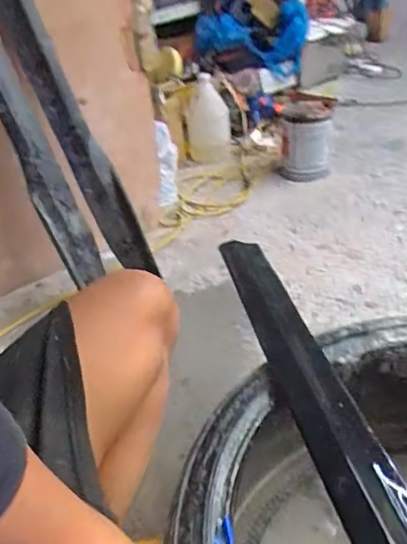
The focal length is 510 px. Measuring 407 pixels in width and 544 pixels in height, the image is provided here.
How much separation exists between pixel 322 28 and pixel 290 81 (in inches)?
11.85

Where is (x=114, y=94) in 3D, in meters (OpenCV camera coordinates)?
(-0.208, -0.412, 1.209)

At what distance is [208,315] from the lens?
1.15 metres

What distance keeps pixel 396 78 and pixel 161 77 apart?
4.235 ft

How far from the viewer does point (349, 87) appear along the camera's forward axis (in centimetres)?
246.3

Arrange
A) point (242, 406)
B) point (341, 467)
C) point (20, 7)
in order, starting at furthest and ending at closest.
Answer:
1. point (20, 7)
2. point (242, 406)
3. point (341, 467)

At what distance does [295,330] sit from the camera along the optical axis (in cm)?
66.9

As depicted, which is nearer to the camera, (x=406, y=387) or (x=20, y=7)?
(x=406, y=387)

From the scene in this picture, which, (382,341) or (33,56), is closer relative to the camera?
(382,341)

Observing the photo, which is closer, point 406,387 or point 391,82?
point 406,387

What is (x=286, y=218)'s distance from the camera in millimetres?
1467

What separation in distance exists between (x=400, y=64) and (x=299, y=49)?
2.544 feet

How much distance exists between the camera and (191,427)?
90.7cm

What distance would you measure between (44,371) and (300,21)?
5.237 ft

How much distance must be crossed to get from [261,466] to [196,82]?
4.353ft

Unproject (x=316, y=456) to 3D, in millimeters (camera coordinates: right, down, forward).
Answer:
(116, 188, 512)

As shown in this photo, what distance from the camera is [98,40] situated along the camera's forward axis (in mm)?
1147

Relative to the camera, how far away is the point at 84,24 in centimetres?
114.2

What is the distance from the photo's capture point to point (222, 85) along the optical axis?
1941 millimetres

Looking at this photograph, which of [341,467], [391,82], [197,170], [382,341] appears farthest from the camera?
[391,82]

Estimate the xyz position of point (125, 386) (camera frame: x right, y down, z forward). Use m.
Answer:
(-0.078, 0.115, 0.503)

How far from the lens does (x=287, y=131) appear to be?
1.68m

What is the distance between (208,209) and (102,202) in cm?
43.2
